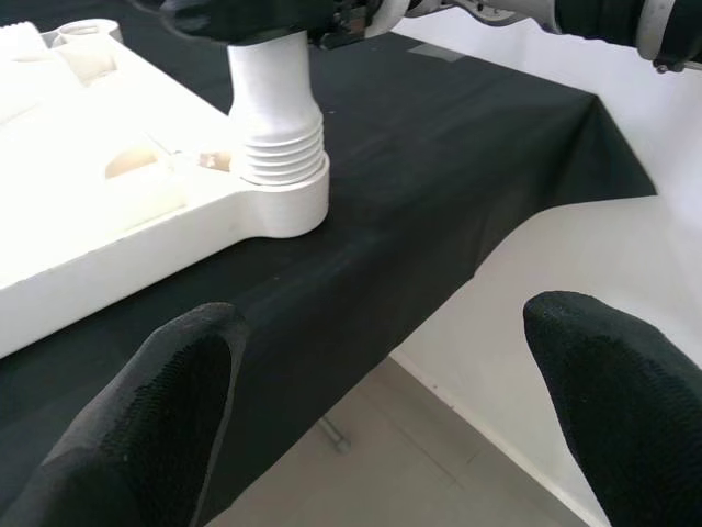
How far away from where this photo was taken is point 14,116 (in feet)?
1.128

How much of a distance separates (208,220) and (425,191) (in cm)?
15.7

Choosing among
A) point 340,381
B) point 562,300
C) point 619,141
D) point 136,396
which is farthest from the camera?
point 619,141

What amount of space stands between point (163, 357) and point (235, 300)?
0.615ft

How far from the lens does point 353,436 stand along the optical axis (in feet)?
2.901

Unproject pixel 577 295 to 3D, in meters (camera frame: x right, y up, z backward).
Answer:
(0.048, -0.005, -0.094)

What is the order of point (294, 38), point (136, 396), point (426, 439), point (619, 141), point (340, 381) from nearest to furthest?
1. point (136, 396)
2. point (294, 38)
3. point (340, 381)
4. point (619, 141)
5. point (426, 439)

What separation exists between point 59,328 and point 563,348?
0.848 feet

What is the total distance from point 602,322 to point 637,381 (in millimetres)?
15

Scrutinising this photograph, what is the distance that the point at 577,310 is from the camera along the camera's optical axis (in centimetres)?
8.8

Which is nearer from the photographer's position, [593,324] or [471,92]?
[593,324]

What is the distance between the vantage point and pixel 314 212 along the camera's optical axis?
11.26 inches

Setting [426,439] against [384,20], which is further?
[426,439]

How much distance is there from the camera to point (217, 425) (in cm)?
8.1

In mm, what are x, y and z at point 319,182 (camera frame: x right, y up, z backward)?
(-21, 54, -275)

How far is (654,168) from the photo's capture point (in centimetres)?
43.3

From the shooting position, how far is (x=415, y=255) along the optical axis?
325 millimetres

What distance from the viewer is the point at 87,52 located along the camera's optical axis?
0.380 m

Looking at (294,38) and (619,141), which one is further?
(619,141)

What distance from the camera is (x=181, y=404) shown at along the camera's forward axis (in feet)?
0.230

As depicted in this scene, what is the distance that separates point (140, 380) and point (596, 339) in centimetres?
7.7

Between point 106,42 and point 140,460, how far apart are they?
446 millimetres

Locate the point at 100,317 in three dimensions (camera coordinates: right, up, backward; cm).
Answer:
(-14.4, -2.7, -25.0)
